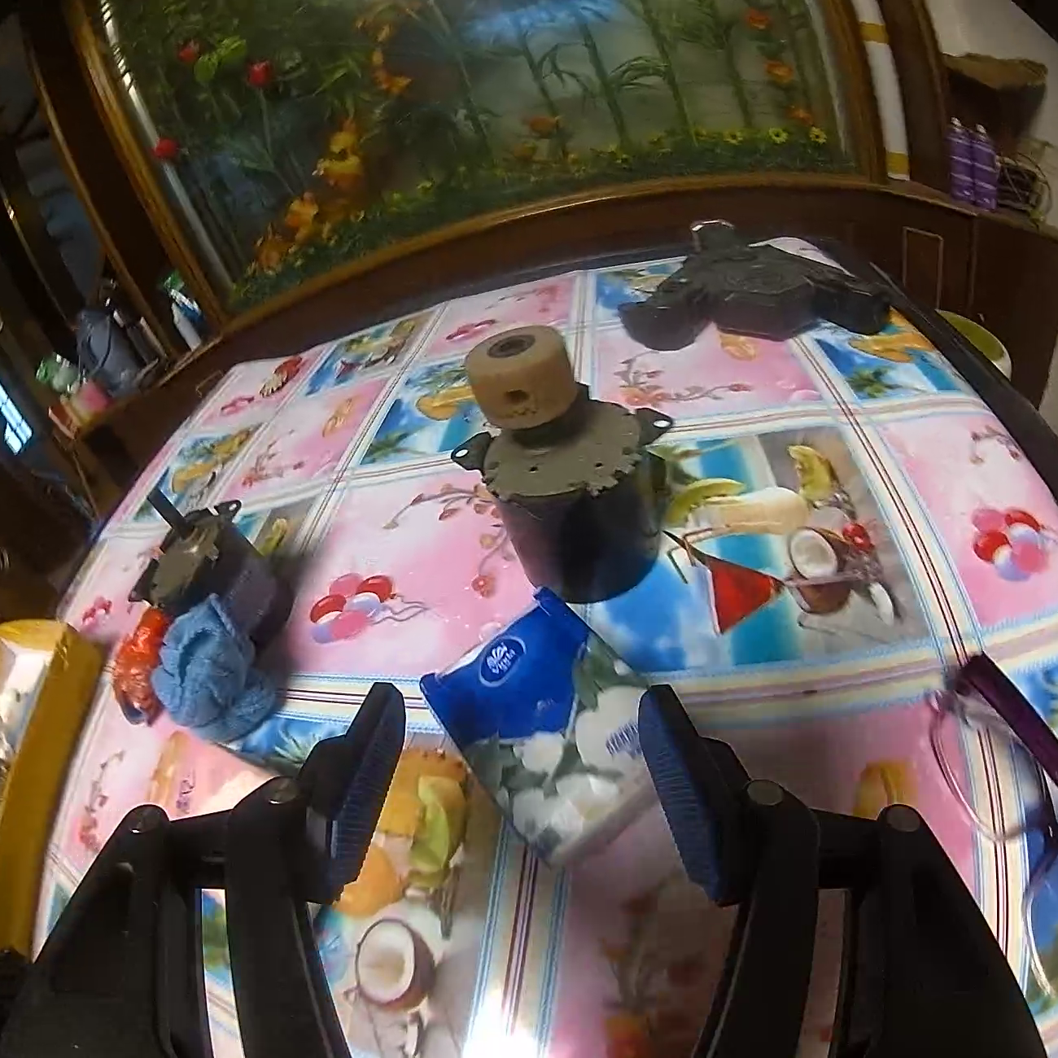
[request] the blue-and-white tissue pack at column 538, row 706, width
Measure in inches. A rough figure will do.
[reply] 2 in
[request] What distance is there between the blue knitted cloth at column 208, row 684 and the blue-and-white tissue pack at column 538, row 706? Measure in inches. A rough figure will do.
[reply] 5 in
[request] Range to the blue knitted cloth at column 208, row 684? Measure in inches. A rough figure will do.
[reply] 7 in
